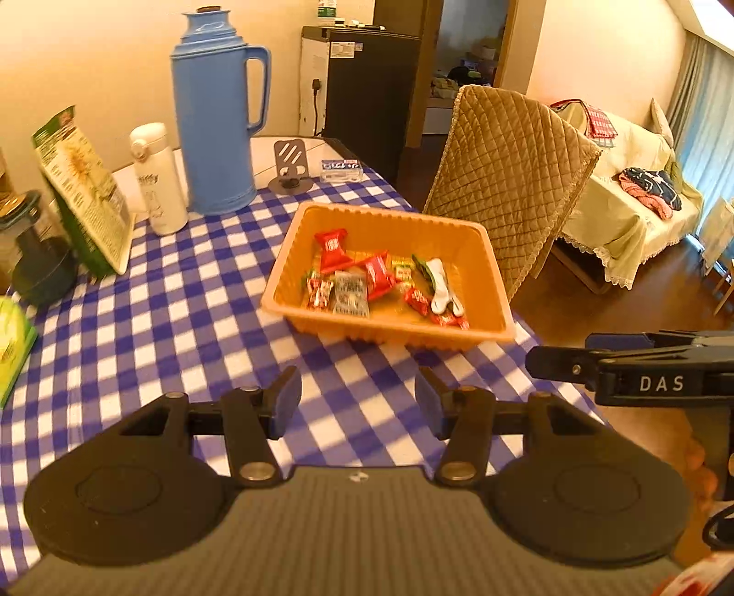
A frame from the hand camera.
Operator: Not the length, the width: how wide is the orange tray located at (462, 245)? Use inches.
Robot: 10.8
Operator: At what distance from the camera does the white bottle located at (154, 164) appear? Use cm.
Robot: 41.8
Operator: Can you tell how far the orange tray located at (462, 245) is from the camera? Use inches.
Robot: 19.3
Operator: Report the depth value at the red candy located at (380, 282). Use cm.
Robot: 42.3
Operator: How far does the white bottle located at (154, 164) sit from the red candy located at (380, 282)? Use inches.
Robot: 14.7
